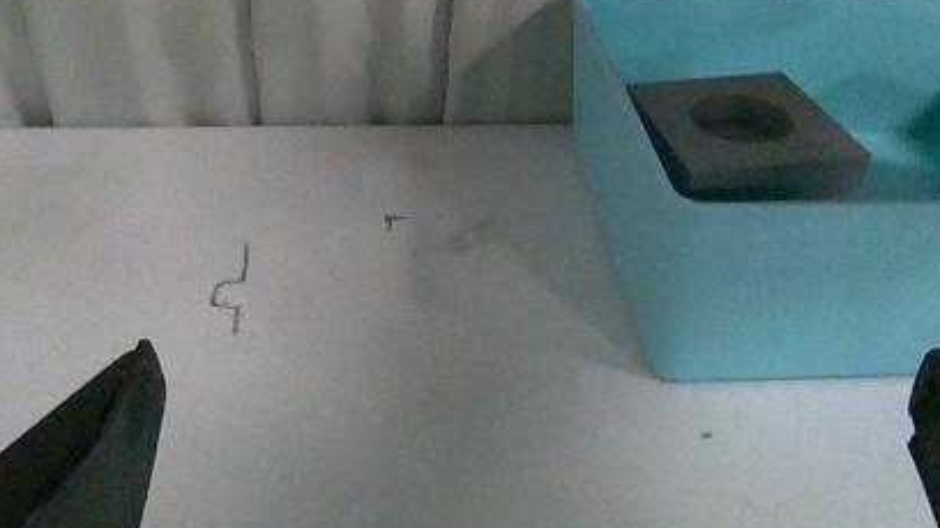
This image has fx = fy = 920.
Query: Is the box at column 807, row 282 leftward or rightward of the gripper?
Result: right
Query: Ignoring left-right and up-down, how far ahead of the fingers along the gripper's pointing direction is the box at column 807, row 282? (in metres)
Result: 0.228 metres
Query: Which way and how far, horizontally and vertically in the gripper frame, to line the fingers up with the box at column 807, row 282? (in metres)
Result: 0.146 metres to the right, 0.163 metres down
